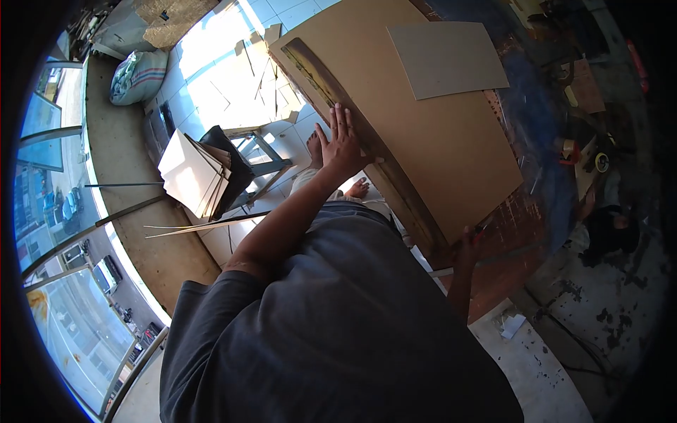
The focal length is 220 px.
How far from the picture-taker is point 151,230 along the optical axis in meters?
1.33

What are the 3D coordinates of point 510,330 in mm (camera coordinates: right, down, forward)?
(750, 570, 652)

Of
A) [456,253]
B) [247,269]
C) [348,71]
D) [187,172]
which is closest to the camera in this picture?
[247,269]

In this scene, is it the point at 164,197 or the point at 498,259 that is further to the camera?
the point at 164,197

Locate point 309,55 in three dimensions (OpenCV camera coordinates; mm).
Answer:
(-96, -393, 461)

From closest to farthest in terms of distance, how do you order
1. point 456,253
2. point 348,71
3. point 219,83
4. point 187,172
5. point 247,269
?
1. point 247,269
2. point 348,71
3. point 456,253
4. point 187,172
5. point 219,83

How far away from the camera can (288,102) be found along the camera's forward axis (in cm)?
131.5

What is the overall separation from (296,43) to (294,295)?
0.59m

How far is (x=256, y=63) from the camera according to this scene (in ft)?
3.96

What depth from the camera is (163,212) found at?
1.37 metres

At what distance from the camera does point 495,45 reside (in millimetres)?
425

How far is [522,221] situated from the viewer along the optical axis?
578 millimetres

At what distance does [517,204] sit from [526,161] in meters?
0.15

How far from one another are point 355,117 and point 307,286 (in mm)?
421

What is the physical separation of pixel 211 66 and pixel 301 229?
172.2 cm

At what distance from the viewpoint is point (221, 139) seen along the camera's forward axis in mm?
849

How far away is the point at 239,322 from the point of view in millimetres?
173

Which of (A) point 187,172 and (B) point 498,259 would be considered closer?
(B) point 498,259

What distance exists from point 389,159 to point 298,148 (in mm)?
1005

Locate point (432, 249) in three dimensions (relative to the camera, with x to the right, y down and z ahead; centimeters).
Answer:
(25.5, 13.1, 60.3)

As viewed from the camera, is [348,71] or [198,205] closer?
[348,71]

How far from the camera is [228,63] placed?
3.953 feet

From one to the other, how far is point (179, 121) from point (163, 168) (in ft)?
3.37
